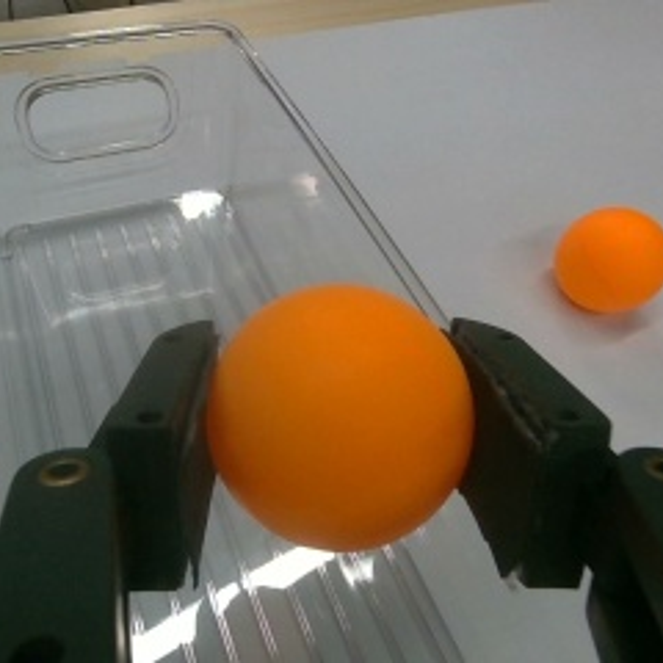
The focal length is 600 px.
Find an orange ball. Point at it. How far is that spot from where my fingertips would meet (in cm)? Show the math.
Where the fingertips would meet: pixel (324, 371), depth ≈ 11.4 cm
Orange ball: pixel (611, 258), depth ≈ 21.4 cm
Ahead = object depth − fingertip depth = 21.4 − 11.4 = 10.0 cm
Right of the fingertips ≈ 11.2 cm
Down from the fingertips ≈ -3.4 cm
Distance = √(ahead² + right² + down²) = √(10.0² + 11.2² + (-3.4)²) = 15.4 cm
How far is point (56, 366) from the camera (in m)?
0.20
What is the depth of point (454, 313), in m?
0.23
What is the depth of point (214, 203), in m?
0.26
